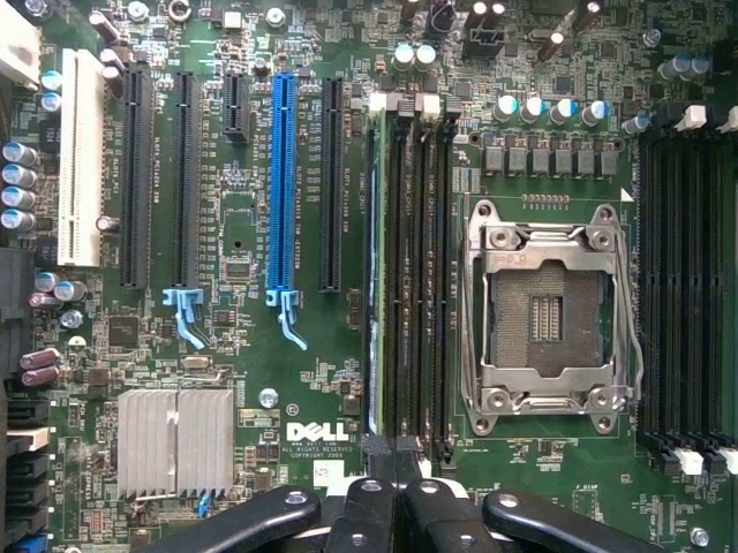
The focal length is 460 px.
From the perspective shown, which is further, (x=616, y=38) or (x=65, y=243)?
(x=616, y=38)

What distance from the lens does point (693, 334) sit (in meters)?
0.206

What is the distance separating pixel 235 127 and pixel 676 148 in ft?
0.648

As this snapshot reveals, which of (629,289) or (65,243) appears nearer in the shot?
(65,243)

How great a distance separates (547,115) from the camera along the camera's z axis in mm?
206

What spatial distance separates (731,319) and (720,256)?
1.21 inches

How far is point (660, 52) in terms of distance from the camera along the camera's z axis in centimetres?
21.0

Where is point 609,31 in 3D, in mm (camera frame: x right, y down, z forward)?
(112, -116, 209)

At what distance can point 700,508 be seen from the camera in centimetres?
20.8

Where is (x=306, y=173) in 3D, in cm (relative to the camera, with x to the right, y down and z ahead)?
(-2.7, -4.8, 19.9)

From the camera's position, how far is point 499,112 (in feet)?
0.655

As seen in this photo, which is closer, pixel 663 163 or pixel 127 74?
pixel 127 74

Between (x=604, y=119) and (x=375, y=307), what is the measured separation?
13.7cm

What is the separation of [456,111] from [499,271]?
70 millimetres

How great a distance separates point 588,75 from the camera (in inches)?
8.17

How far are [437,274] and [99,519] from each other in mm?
179

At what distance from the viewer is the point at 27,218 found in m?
0.187

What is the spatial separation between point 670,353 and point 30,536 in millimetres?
287

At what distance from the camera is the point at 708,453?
0.636 ft

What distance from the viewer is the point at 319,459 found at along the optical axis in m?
0.198

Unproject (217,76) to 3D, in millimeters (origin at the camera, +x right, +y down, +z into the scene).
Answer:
(-66, -90, 198)
